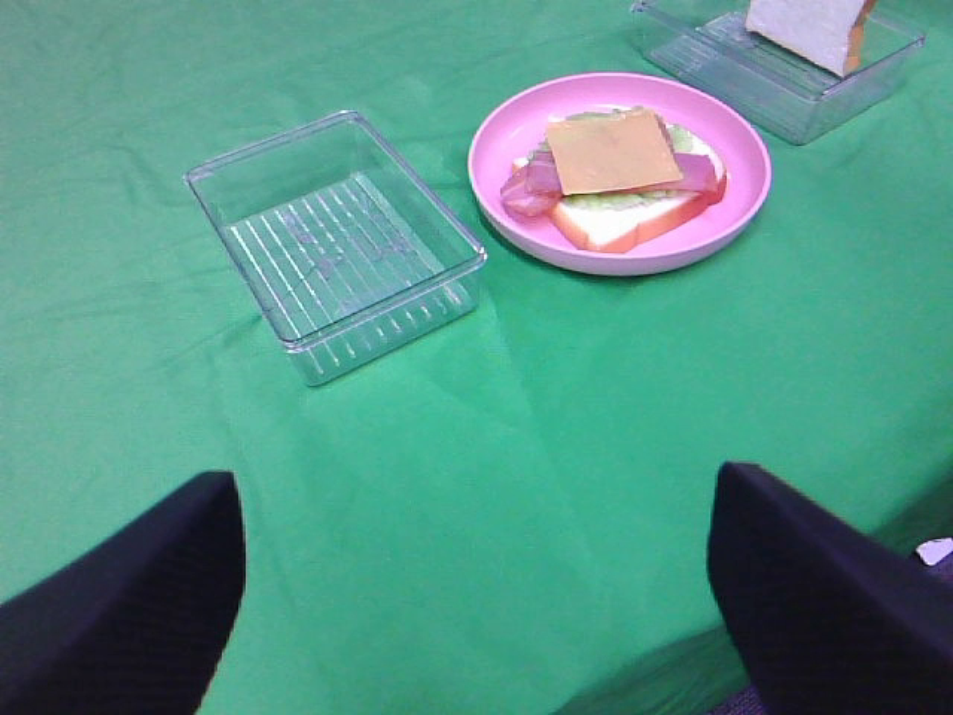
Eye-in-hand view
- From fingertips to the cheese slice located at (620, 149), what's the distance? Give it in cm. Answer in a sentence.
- The fingertips are 44.3 centimeters from the cheese slice located at (620, 149).
